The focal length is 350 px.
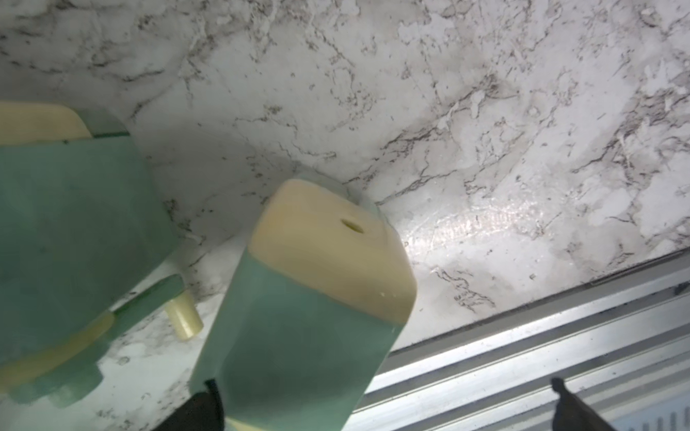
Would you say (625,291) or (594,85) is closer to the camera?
(594,85)

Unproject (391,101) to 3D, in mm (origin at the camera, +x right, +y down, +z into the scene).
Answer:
(23, -51, 162)

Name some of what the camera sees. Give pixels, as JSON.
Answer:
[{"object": "loose green sharpener", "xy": [306, 316]}]

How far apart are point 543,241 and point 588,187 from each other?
3.6 cm

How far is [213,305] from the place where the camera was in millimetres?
181

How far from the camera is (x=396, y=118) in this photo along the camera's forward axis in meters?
0.16

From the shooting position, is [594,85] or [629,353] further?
[629,353]

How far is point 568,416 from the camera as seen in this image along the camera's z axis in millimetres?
80

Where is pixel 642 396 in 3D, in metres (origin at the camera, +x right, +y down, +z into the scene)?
(0.196, 0.111, 0.210)

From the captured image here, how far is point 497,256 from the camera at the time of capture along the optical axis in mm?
183

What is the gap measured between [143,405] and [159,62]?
16.1 cm

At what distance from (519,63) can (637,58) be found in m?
0.06

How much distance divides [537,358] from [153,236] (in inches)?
8.37

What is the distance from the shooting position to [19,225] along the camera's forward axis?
9.6 centimetres

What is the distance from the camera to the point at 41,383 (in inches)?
4.27

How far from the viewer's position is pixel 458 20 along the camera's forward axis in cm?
15.6

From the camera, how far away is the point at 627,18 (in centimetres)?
15.8

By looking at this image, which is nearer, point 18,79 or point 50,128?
point 50,128
